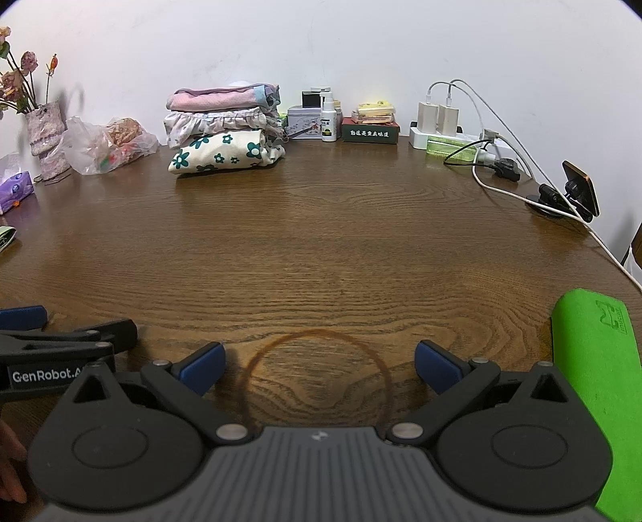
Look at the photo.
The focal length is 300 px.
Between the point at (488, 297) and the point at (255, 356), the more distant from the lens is the point at (488, 297).
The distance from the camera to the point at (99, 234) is 28.3 cm.
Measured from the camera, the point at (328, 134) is 51.9 cm away.
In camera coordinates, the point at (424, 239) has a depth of 25.2 cm.
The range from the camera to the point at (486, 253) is 23.6 cm.
